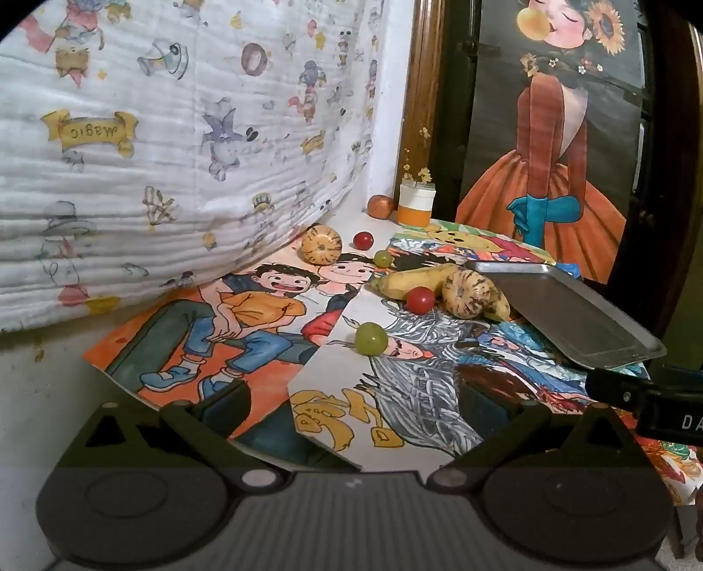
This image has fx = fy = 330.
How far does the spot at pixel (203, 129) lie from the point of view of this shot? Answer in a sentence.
From the viewpoint of this photo, the spot at pixel (203, 129) is 0.214 metres away.
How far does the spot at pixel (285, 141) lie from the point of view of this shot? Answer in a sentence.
From the viewpoint of this photo, the spot at pixel (285, 141) is 0.328 metres away.
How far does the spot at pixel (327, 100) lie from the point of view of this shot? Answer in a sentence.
From the viewpoint of this photo, the spot at pixel (327, 100) is 0.387 metres away.
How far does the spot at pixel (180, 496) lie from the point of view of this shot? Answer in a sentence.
From the viewpoint of this photo, the spot at pixel (180, 496) is 0.049 metres away.
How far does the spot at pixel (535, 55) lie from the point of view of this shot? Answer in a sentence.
From the viewpoint of this photo, the spot at pixel (535, 55) is 0.671 metres away.
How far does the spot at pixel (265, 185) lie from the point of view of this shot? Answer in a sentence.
From the viewpoint of this photo, the spot at pixel (265, 185) is 0.316 metres away.
